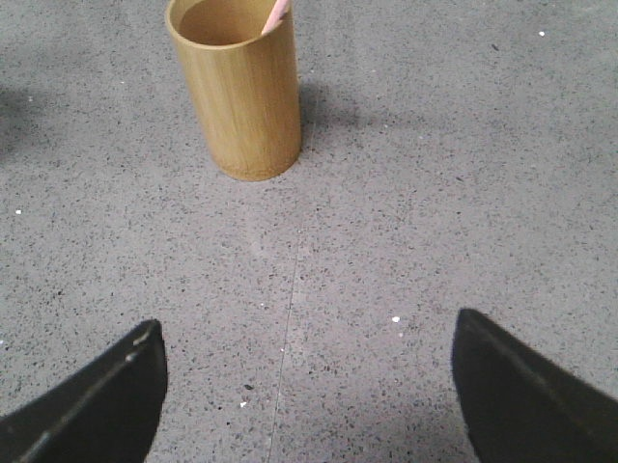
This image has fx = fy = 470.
From the fingertips, the distance to the bamboo cup comes to 8.6 inches.
